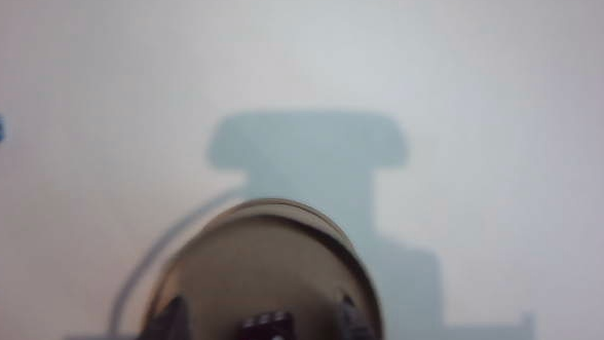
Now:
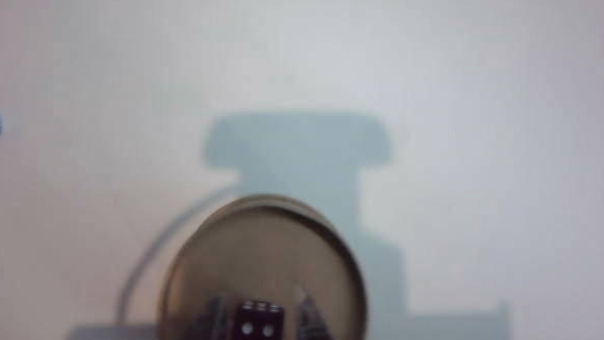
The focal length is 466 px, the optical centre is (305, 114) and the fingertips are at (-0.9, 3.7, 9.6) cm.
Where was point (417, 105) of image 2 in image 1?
[434, 106]
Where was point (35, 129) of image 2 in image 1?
[38, 135]
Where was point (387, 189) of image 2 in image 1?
[403, 194]
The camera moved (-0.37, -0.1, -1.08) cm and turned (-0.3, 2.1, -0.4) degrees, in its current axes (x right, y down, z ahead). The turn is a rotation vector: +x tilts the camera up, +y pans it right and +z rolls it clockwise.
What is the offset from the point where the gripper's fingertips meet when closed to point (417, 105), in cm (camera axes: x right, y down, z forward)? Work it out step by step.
In image 1: (434, 106)
Lens distortion: small
With the camera's turn undone = (434, 106) rotated by (0.3, -2.1, 0.4) degrees = (416, 104)
Shift in x = 416 - 417 = -1 px, too small to triangulate
Depth by eye: about 23.4 cm
Right of the camera = (x - centre x) * depth / focal length = (417 - 305) * 23.4 / 466 = 5.6 cm
Down from the camera = (y - centre y) * depth / focal length = (105 - 114) * 23.4 / 466 = -0.5 cm
From the fingertips = (right, down, depth) - fingertips = (5.6, -0.5, 23.4) - (-0.9, 3.7, 9.6) = (6.5, -4.2, 13.8) cm
If I closed now, would that point be between the fingertips? no
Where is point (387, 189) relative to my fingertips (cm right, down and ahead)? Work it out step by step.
In image 1: (403, 194)
Lens distortion: small
With the camera's turn undone = (403, 194) rotated by (0.3, -2.1, 0.4) degrees = (385, 192)
Shift in y = 192 - 189 = 3 px, too small to triangulate
Depth by eye: about 22.3 cm
Right of the camera = (x - centre x) * depth / focal length = (387 - 305) * 22.3 / 466 = 3.9 cm
Down from the camera = (y - centre y) * depth / focal length = (189 - 114) * 22.3 / 466 = 3.6 cm
From the fingertips = (right, down, depth) - fingertips = (3.9, 3.6, 22.3) - (-0.9, 3.7, 9.6) = (4.8, -0.1, 12.7) cm
If I closed now, would that point be between the fingertips? no
